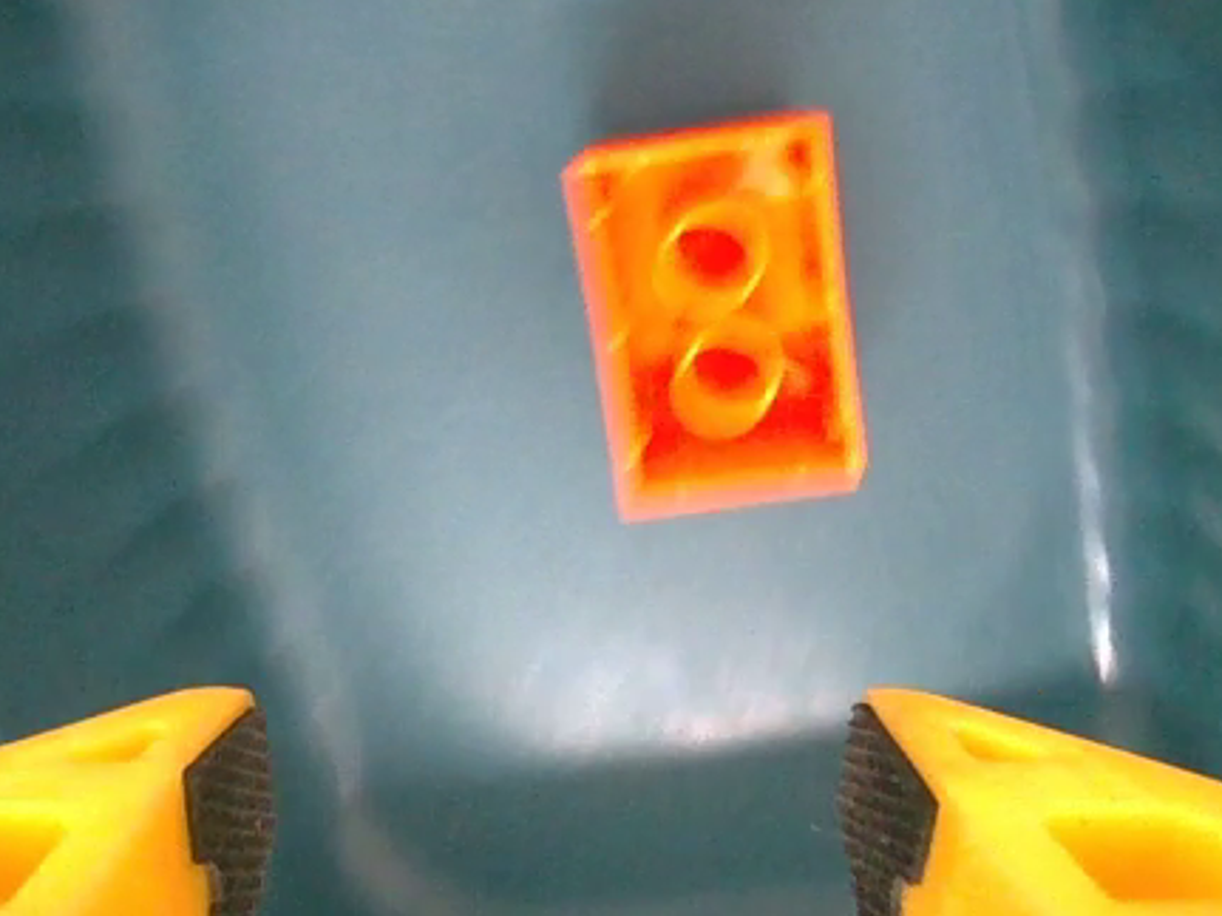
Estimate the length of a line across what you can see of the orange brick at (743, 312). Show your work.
True span: about 3.3 cm
Edge pixels: (593, 334), (846, 298)
Span in pixels = sqrt((846 - 593)^2 + (334 - 298)^2) = 256 px
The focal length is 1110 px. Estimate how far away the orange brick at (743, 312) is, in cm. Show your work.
Distance = focal length * true span / span in pixels = 1110 * 3.3 / 256 = 14.3 cm
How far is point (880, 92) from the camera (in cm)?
16.0
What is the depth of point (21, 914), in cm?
5.8
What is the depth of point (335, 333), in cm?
17.8
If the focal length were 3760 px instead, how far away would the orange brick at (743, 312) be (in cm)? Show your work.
Distance = focal length * true span / span in pixels = 3760 * 3.3 / 256 = 48.5 cm
